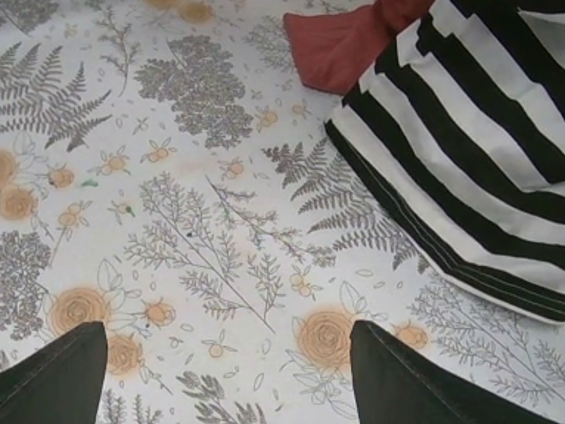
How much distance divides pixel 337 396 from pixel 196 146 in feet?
0.731

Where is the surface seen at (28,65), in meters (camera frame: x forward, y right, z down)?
(0.499, -0.222, -0.128)

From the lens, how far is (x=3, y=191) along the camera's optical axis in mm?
430

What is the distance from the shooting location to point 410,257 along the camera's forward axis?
432mm

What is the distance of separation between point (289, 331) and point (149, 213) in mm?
138

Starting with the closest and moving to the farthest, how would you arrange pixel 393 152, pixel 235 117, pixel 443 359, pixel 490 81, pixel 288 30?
pixel 443 359 → pixel 490 81 → pixel 393 152 → pixel 235 117 → pixel 288 30

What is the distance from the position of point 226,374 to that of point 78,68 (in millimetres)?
300

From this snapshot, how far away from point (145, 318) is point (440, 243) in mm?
220

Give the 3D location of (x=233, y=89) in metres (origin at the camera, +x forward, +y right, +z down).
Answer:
(0.504, -0.042, -0.104)

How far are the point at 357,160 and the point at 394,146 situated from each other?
31 mm

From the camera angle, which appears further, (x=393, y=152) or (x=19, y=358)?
(x=393, y=152)

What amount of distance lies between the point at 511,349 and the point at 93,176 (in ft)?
1.078

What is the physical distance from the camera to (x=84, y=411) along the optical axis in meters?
0.122

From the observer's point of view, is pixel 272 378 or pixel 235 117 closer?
pixel 272 378

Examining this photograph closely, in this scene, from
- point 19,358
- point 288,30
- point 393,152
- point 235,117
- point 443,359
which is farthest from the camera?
point 288,30

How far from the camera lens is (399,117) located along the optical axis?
0.448 metres

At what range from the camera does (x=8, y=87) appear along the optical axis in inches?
19.06

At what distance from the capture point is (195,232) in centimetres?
42.6

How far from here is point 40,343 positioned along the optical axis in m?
0.370

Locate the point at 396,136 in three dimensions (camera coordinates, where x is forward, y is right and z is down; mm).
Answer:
(450, 84, -56)

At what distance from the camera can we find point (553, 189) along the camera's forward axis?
41.8 centimetres

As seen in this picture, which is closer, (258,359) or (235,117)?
(258,359)

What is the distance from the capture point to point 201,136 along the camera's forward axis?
0.474 m
